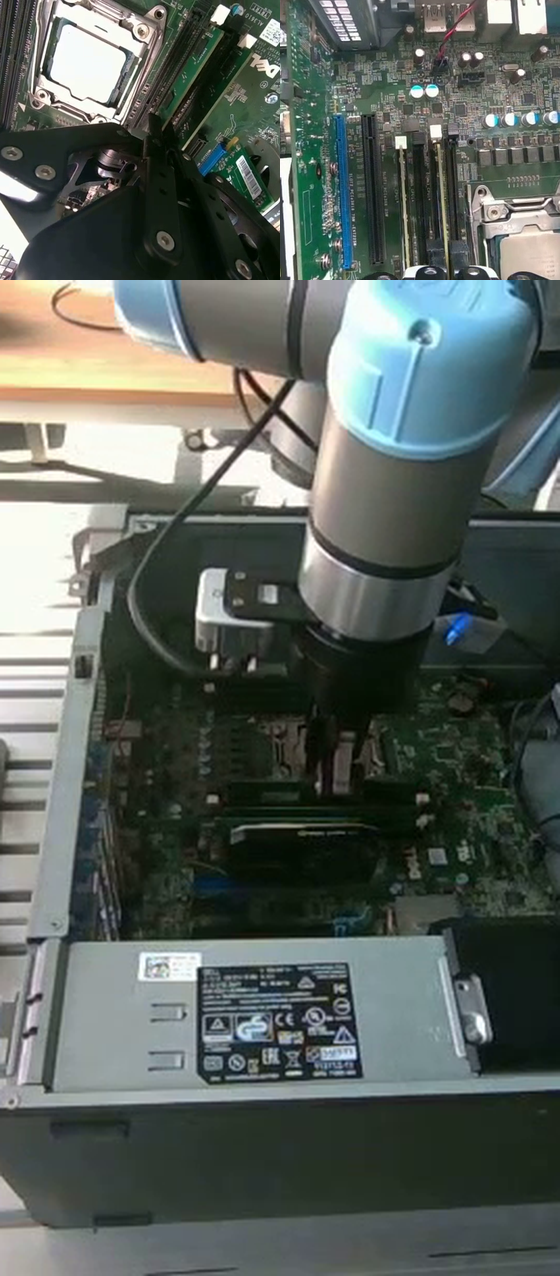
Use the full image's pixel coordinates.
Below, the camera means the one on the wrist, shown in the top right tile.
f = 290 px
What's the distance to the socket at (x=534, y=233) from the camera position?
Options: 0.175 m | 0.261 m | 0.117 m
0.175 m
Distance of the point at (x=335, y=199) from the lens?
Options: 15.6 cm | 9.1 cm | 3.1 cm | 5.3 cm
15.6 cm
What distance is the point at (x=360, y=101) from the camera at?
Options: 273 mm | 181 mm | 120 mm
181 mm
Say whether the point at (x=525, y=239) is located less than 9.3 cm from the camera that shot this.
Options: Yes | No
No
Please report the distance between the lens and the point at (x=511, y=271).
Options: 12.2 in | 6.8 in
6.8 in
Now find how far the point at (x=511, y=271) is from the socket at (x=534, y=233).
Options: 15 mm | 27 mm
27 mm
